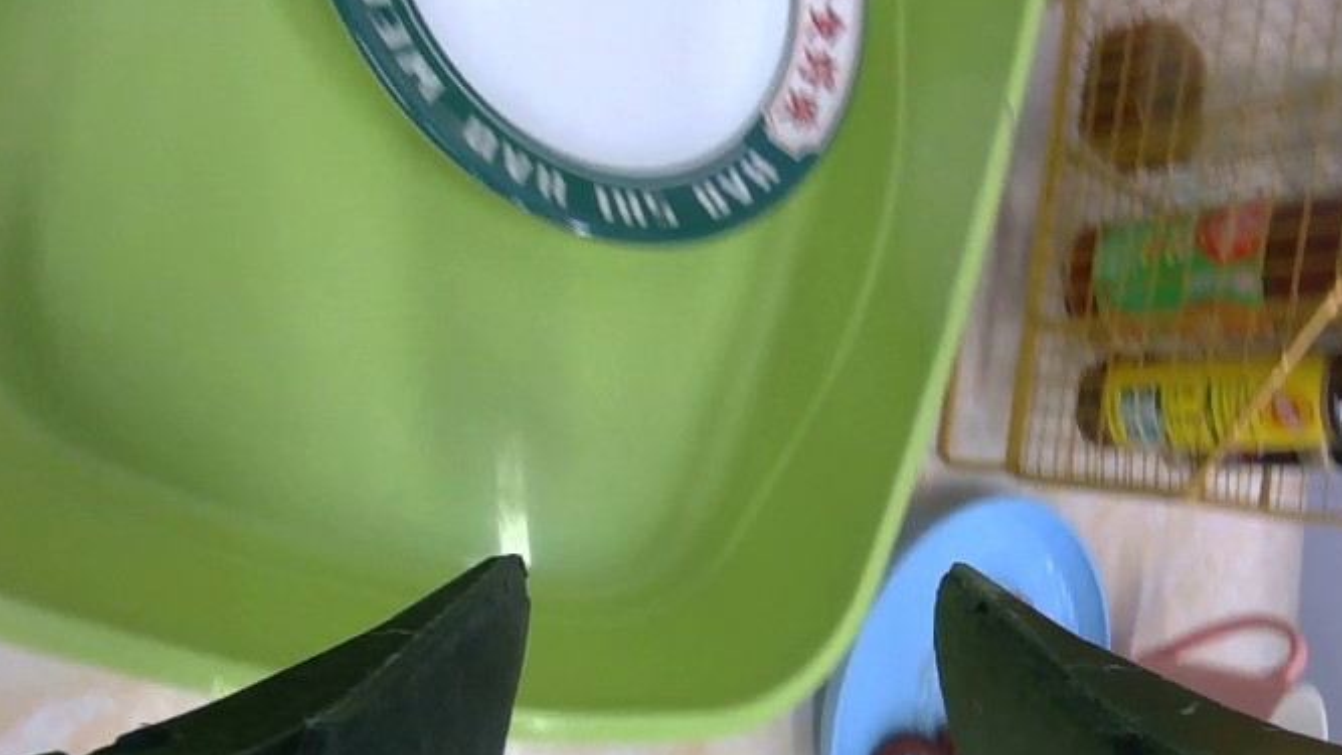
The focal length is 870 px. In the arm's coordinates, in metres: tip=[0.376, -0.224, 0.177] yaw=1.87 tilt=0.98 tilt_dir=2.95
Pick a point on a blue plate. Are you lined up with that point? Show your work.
Blue plate: pixel (1000, 534)
Where the gripper would land if lowered straight down: (439, 514)
Offset right in the image ≈ 0.268 m
Offset up in the image ≈ -0.022 m
Image right, in the arm's axes = (cos(yaw), sin(yaw)) = (cos(1.87), sin(1.87)) = (-0.295, 0.956)
Image up, in the arm's axes = (-sin(yaw), cos(yaw)) = (-0.956, -0.295)
Move = offset right · image right + offset up · image up = 0.268 · (-0.295, 0.956) + (-0.022) · (-0.956, -0.295) = (-0.058, 0.263) m
New position = tip + move = (0.376, -0.224) + (-0.058, 0.263) = (0.318, 0.039) m
Distance to move = √((-0.058)² + 0.263²) = 0.269 m
Lined up (within 0.02 m)? 0.269 ≥ 0.02, so no
